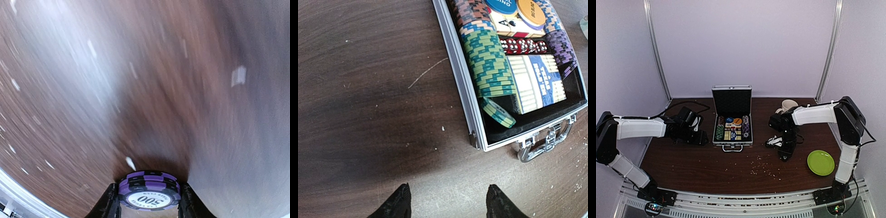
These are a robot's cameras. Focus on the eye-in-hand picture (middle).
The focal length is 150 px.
distance camera to the blue-cream card deck at (x=537, y=82) = 0.153 m
the point at (x=462, y=54) depth from viewpoint = 0.130 m
range the point at (x=374, y=40) to the case handle at (x=542, y=142) = 0.246 m
